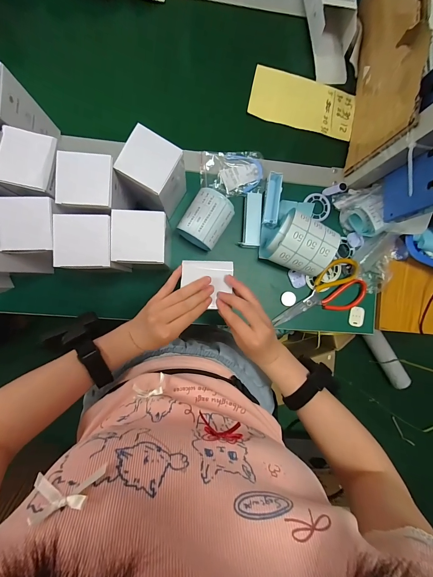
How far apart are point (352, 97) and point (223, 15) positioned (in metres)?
0.346

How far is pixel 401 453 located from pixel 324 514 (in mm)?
1565

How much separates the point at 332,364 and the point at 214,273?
0.693 meters

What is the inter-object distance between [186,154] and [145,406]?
1.482 ft

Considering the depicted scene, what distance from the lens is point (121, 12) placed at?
22.40 inches

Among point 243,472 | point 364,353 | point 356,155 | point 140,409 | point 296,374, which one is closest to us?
point 243,472

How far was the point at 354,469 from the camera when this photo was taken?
1.069 feet

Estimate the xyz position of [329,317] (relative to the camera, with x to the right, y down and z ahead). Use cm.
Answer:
(23.5, 6.1, 57.9)

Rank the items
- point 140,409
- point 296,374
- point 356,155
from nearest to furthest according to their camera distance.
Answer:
point 140,409 < point 296,374 < point 356,155

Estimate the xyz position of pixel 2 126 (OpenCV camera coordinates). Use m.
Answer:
(-0.280, -0.213, 0.365)

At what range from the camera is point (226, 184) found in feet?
1.804

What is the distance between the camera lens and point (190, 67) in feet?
2.293

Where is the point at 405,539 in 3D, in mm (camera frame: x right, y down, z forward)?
(145, 193, 214)

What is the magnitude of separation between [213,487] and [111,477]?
2.72 inches

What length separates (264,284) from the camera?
1.850 feet

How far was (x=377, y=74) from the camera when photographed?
1.644 ft

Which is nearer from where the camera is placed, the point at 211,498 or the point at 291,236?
the point at 211,498

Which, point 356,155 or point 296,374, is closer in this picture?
point 296,374

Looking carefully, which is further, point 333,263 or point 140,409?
point 333,263

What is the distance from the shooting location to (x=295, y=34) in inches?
26.92

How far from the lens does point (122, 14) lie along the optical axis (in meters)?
0.572

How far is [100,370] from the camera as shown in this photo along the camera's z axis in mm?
367

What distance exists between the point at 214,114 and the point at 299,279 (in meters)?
0.548
